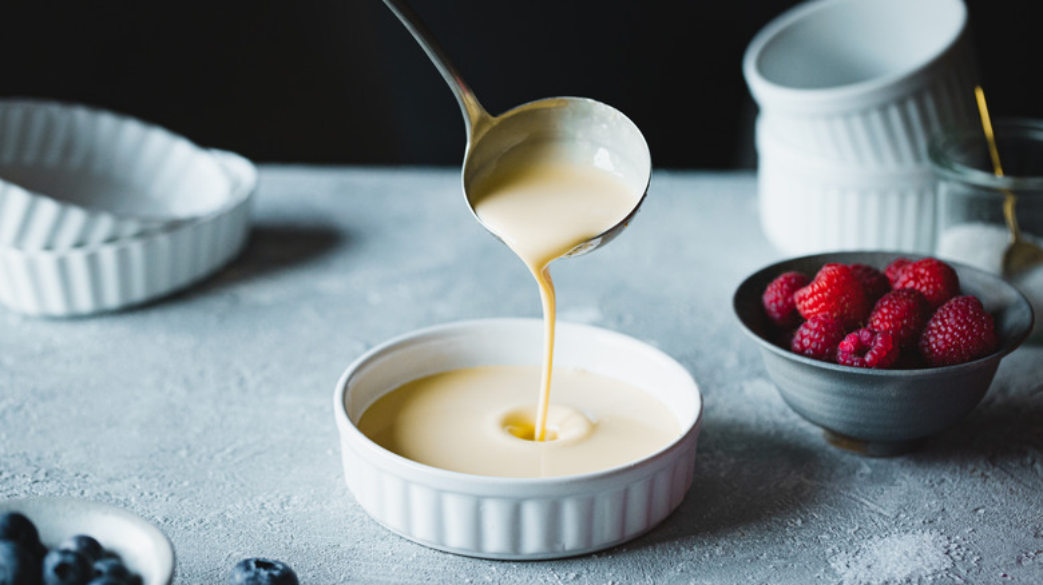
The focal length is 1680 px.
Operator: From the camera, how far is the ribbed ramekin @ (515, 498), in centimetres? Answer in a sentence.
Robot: From where the picture was taken, the ribbed ramekin @ (515, 498) is about 55.3 cm away.
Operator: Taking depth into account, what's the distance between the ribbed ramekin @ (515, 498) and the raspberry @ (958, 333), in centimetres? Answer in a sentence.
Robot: The ribbed ramekin @ (515, 498) and the raspberry @ (958, 333) are 17.3 cm apart.
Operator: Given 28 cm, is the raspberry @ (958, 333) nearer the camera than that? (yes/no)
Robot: no
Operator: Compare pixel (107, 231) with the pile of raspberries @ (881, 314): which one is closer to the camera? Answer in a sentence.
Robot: Of the two, pixel (107, 231) and the pile of raspberries @ (881, 314), the one nearest the camera is the pile of raspberries @ (881, 314).
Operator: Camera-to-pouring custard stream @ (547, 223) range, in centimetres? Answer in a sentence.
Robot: The distance between the lens and the pouring custard stream @ (547, 223) is 61.7 cm.
